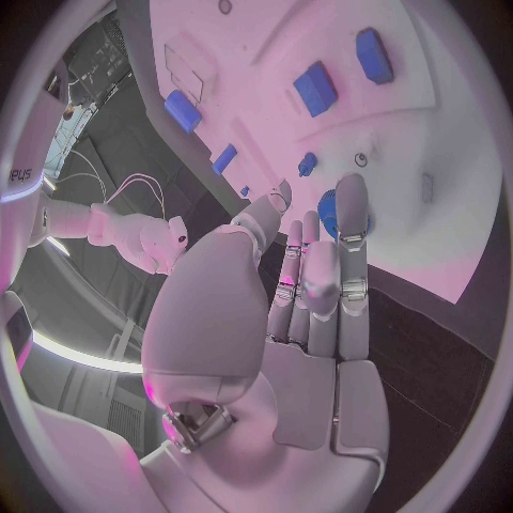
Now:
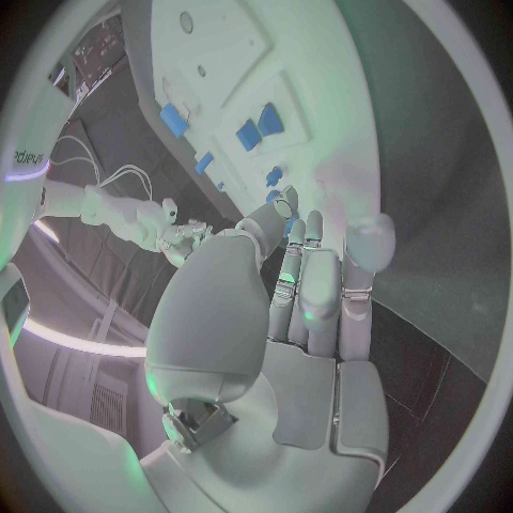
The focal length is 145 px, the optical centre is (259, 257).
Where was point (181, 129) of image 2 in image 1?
[191, 121]
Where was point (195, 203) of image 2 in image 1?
[211, 216]
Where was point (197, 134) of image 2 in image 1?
[213, 124]
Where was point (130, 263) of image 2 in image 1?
[147, 279]
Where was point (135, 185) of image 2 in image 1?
[149, 200]
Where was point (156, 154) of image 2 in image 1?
[169, 167]
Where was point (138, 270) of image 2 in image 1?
[155, 286]
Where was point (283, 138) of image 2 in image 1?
[380, 95]
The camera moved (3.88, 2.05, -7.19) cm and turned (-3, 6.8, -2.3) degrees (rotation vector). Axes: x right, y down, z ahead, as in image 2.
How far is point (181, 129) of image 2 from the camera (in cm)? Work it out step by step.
Same point in image 1: (191, 121)
Lens distortion: too large to triangulate
Estimated depth ≈ 23.3 cm
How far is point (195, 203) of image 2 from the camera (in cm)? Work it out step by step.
Same point in image 1: (211, 216)
Lens distortion: too large to triangulate
Estimated depth ≈ 117.7 cm
